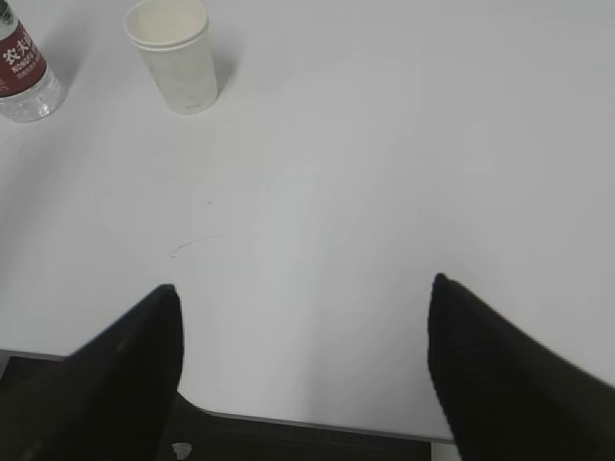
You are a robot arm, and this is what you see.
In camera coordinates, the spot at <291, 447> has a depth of 13in.
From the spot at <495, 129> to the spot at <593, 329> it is 8in.
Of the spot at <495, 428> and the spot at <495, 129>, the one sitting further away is the spot at <495, 129>.
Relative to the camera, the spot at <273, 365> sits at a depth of 13in.
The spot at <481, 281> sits 14in from the camera.
